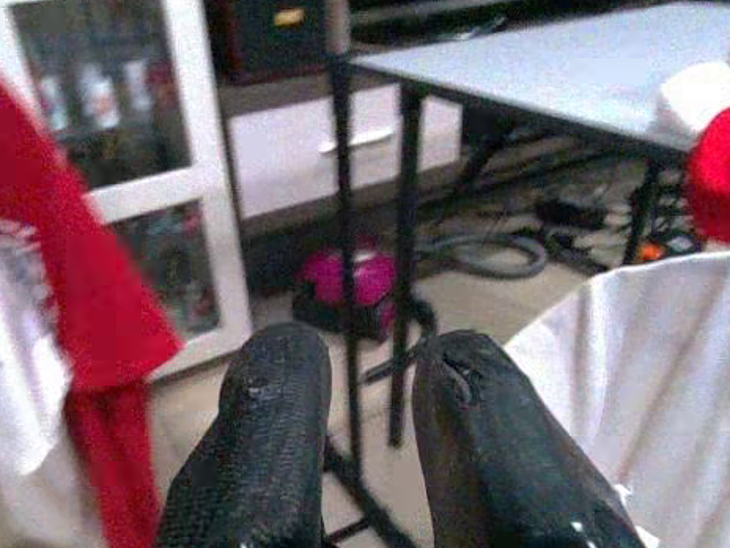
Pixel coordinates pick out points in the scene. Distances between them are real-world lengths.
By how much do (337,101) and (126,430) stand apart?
44.8 centimetres

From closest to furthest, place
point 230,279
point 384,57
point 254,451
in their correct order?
point 254,451, point 384,57, point 230,279

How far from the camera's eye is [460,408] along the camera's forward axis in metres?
0.07

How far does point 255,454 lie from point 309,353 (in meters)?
0.02

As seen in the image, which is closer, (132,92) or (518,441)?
(518,441)

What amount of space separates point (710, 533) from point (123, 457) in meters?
0.52

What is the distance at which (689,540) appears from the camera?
0.37 meters

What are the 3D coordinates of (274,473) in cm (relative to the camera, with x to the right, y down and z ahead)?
(-0.9, 2.0, 6.3)

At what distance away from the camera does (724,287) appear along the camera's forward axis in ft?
1.11

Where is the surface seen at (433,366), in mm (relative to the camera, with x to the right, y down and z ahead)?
(9, 13, 86)

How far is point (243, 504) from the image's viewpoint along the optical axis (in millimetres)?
58

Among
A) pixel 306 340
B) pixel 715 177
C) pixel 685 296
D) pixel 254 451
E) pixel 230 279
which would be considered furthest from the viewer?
pixel 230 279

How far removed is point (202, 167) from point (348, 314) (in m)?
0.45

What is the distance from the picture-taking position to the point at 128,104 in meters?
1.08

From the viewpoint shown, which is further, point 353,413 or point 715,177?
point 353,413

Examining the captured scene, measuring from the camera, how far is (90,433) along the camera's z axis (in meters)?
0.61

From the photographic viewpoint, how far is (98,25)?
1011 mm

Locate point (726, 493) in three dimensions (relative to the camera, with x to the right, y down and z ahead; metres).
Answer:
(0.198, 0.121, 0.357)

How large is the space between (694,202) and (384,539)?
2.357 feet

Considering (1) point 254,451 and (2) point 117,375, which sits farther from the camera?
(2) point 117,375

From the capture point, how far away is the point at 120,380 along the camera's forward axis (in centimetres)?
56.9

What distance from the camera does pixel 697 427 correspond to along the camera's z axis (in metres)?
0.36

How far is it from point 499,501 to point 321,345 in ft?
0.12
